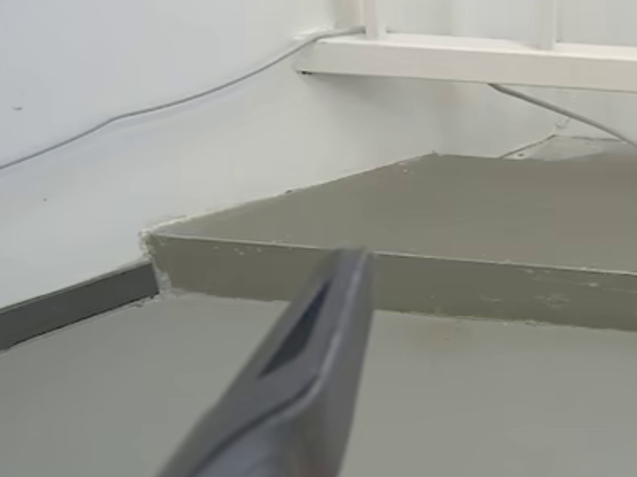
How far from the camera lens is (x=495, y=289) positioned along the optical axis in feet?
2.519

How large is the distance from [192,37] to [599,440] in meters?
0.523

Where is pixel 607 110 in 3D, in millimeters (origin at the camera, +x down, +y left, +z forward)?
(-161, -353, 928)

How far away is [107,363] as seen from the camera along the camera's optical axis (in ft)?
2.647

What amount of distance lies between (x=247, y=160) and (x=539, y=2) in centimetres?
34.5

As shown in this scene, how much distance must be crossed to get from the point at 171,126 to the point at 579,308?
1.438ft

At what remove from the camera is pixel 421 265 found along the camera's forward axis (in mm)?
781

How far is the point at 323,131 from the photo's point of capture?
894 mm

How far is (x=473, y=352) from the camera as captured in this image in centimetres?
75.3

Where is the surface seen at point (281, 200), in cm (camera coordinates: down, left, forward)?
(-4.3, 3.9, 90.0)

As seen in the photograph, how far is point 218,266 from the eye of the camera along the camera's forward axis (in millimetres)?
857

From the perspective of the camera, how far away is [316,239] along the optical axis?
0.819 meters

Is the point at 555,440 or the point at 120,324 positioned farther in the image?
the point at 120,324

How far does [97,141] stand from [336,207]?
24.4 centimetres

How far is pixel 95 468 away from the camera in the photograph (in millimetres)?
696

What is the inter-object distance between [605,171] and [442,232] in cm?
24.1

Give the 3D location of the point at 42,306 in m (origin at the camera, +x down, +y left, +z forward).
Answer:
(0.066, 0.264, 0.845)

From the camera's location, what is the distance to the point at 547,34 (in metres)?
0.751

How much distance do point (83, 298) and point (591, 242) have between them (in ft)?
1.696
